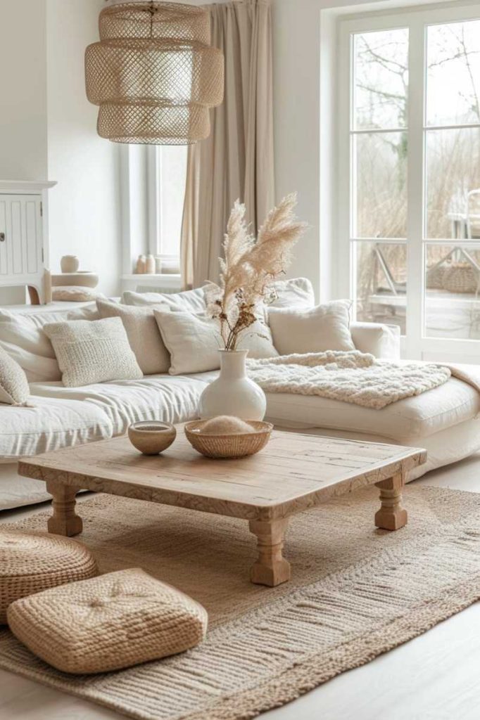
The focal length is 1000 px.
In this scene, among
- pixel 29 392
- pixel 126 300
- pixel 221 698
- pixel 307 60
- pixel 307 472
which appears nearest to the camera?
pixel 221 698

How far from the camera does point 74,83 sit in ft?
22.7

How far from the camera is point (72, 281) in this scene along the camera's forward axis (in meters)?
6.43

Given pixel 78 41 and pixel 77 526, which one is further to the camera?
pixel 78 41

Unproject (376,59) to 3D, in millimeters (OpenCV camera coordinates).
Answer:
(873, -1918, 6402)

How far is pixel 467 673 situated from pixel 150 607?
773 millimetres

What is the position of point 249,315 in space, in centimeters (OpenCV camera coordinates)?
(3, -16, 352)

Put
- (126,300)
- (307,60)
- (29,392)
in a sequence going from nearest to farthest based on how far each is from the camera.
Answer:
(29,392) → (126,300) → (307,60)

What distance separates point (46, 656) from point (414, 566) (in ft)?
4.14

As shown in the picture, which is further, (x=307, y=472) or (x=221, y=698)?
(x=307, y=472)

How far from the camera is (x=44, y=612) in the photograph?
245cm

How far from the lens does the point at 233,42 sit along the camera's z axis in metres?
6.54

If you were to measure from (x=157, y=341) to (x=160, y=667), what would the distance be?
8.96 feet

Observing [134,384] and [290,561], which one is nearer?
[290,561]

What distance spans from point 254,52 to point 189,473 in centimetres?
401

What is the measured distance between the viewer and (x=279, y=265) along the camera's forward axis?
3402 millimetres

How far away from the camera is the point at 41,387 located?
4418 millimetres

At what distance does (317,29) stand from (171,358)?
103 inches

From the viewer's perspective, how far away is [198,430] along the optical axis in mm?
3396

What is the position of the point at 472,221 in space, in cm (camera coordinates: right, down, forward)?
(142, -85, 614)

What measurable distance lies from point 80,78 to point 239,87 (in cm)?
117

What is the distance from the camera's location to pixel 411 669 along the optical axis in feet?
7.91

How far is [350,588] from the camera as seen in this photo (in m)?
2.95
